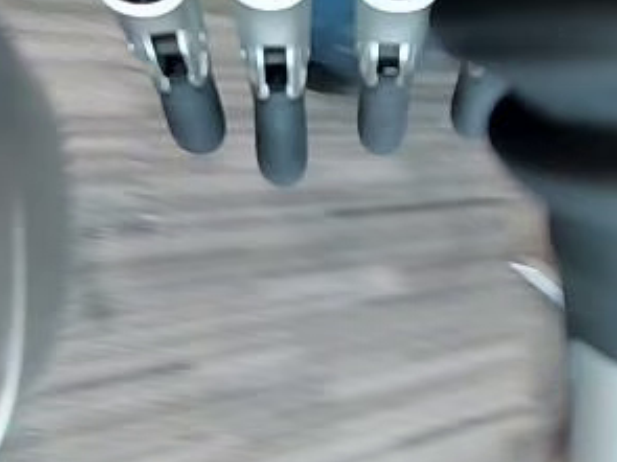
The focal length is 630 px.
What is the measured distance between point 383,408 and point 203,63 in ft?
2.108

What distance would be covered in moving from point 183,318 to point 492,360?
41.8 cm

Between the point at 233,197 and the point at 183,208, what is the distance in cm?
5.4

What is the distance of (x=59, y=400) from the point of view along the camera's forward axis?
1.819ft

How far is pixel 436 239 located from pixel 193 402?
0.355 meters

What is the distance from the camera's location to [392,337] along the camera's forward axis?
736mm

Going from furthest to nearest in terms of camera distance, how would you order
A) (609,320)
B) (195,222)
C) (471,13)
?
(195,222)
(609,320)
(471,13)

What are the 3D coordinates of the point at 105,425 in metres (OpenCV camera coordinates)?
(-0.183, 0.176, 0.570)

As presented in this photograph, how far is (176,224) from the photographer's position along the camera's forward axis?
622 mm

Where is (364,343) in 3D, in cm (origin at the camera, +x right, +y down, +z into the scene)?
(6.6, 13.1, 71.7)

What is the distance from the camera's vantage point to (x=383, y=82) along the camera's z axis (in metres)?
0.147

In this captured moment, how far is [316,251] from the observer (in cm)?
69.6

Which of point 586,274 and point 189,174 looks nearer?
point 586,274

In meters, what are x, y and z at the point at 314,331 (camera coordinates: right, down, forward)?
(0.008, 0.111, 0.686)

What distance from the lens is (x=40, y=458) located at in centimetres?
54.3

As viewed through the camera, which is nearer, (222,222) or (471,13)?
(471,13)

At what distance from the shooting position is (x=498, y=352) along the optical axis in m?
0.812

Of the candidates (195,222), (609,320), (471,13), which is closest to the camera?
(471,13)

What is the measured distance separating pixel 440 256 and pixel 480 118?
26.31 inches

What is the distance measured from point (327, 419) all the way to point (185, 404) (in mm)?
164

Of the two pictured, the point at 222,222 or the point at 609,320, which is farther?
the point at 222,222

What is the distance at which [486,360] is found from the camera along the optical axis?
80.1 centimetres

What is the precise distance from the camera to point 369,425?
710mm
